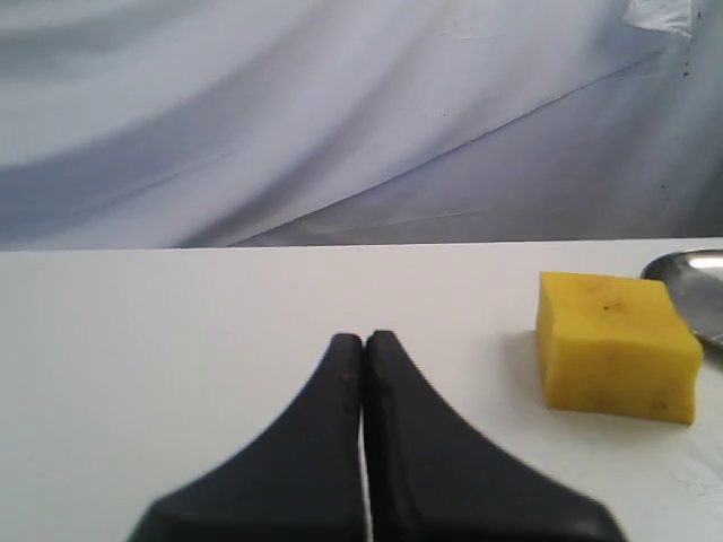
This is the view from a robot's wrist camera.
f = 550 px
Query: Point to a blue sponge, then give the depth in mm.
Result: Not found.
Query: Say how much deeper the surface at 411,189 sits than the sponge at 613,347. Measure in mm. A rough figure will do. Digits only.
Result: 830
